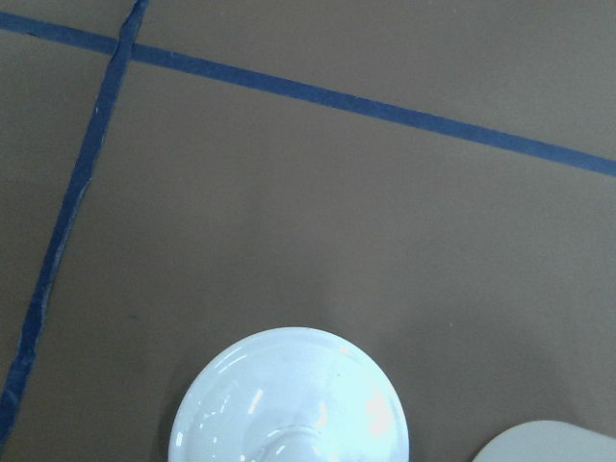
Where along the depth axis is point column 69, row 28, counting from the camera (cm)? Round it.
24 centimetres
Who's farther from the camera here, point column 176, row 381 or point column 604, row 107?
Point column 604, row 107
Say the depth of point column 158, row 266. (Unit: cm) Round it.
22 centimetres
Distance of point column 141, row 419 from the lens (cm)? Round it.
21 centimetres
i need the depth for point column 42, row 316
(Unit: cm) Round it.
21 centimetres
Give an estimate of the distance between point column 176, row 381 and point column 489, row 231. (Unit: cm) Round it.
18 centimetres
